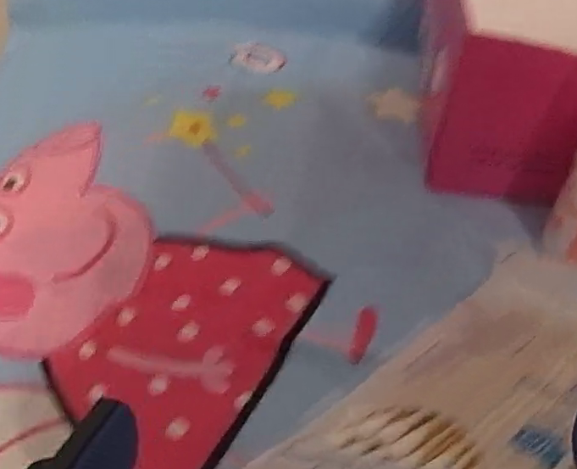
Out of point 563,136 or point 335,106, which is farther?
point 335,106

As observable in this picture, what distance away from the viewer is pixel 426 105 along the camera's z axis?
29.1 cm

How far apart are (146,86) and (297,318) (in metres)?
0.207

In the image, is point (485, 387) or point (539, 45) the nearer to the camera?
point (485, 387)

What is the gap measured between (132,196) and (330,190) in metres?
0.100

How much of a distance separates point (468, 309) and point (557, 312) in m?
0.038

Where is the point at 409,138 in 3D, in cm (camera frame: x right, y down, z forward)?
(7.0, -5.7, 29.7)

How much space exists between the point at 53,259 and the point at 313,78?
208mm

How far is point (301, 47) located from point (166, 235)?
210 millimetres

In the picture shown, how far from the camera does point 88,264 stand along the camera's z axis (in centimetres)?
22.2

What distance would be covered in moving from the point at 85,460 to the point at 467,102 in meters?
0.208

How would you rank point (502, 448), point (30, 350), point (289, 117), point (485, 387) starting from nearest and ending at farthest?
point (502, 448) < point (485, 387) < point (30, 350) < point (289, 117)

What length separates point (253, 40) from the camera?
1.268ft

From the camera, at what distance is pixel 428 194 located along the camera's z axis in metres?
0.262

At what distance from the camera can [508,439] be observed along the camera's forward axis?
0.463ft

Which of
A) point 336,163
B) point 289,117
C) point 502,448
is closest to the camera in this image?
point 502,448

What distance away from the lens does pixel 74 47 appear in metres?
0.390

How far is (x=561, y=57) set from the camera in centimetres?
19.2

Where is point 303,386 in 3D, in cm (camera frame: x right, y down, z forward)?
(0.5, 5.5, 18.4)

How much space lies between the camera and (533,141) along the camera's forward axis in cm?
23.0

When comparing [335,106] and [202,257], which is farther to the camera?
[335,106]

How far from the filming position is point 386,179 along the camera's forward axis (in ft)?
0.885

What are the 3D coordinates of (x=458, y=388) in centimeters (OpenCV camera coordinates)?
(5.7, 5.2, 16.5)
